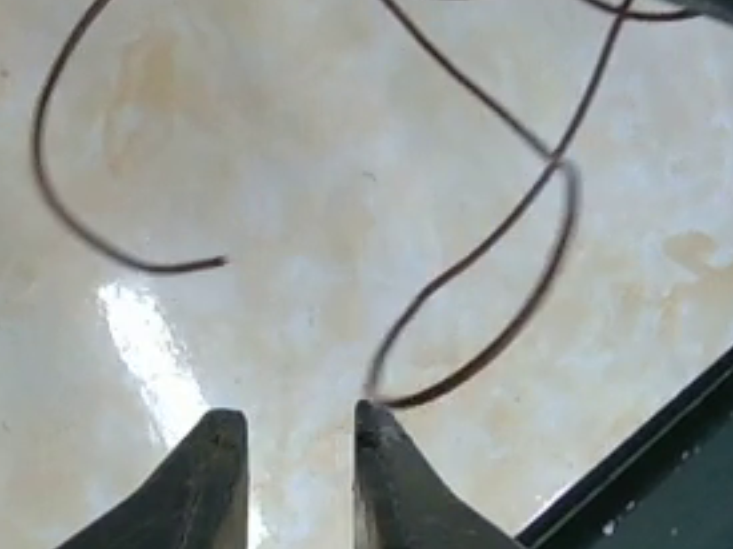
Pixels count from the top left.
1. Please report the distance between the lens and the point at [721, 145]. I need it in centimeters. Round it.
Approximately 40 centimeters
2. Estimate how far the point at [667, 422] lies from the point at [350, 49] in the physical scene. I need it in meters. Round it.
Approximately 0.18 meters
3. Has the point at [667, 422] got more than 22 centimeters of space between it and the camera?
Yes
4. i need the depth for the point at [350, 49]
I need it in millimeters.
Approximately 304 millimeters
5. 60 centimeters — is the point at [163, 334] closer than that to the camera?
Yes
